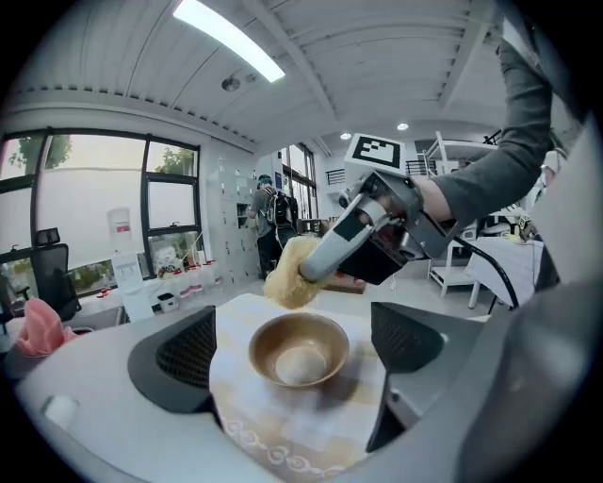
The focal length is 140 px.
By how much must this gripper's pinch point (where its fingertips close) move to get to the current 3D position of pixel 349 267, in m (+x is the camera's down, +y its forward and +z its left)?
(-0.019, 0.053, -0.054)

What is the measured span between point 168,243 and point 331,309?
8.296 feet

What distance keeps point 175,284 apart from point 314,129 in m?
3.335

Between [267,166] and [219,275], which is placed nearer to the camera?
[219,275]

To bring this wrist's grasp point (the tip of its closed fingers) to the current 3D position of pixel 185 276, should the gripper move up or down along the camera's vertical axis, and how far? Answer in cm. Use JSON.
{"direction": "down", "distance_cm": 46.6}

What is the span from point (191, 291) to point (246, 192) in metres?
1.774

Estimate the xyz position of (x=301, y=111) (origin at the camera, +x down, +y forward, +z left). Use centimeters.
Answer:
(-221.4, 199.3, -7.8)

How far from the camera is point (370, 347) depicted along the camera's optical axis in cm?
16.6

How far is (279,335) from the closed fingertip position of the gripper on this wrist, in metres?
0.115

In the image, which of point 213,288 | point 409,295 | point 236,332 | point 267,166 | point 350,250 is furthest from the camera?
point 267,166

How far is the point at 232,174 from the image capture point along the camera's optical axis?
2.060 metres

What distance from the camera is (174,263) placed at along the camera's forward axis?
1.704m

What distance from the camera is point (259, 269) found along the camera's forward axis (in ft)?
8.480

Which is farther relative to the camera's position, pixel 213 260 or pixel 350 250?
pixel 213 260

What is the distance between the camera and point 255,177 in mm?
2642

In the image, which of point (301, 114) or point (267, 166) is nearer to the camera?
point (301, 114)

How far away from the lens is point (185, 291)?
156.6cm

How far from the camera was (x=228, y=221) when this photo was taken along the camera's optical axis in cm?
202.2

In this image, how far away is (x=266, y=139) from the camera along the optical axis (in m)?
2.785

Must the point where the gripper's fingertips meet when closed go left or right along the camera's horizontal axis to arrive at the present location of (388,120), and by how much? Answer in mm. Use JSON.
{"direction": "right", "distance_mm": 1475}

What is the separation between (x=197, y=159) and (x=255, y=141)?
4.550 ft

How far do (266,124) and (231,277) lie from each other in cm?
284.5

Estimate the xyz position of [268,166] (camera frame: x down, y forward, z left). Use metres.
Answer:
(-1.930, 3.529, 0.762)

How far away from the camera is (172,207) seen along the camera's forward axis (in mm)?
1840

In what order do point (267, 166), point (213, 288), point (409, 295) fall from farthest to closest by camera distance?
point (267, 166) → point (213, 288) → point (409, 295)

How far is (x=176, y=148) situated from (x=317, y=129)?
2.549 metres

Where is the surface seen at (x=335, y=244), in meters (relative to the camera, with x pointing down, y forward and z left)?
(0.006, 0.134, -0.037)
